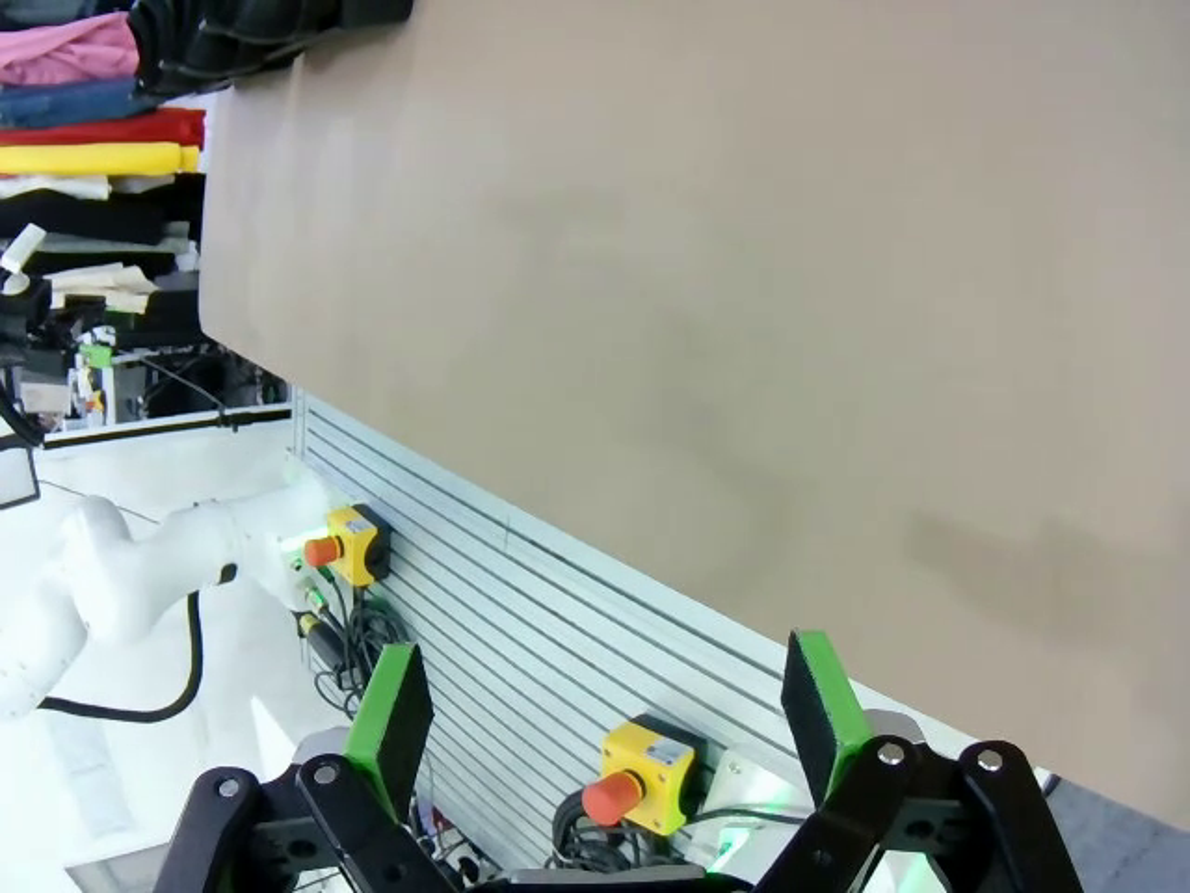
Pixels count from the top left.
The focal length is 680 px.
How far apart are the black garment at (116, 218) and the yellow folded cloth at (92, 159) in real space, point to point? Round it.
20cm
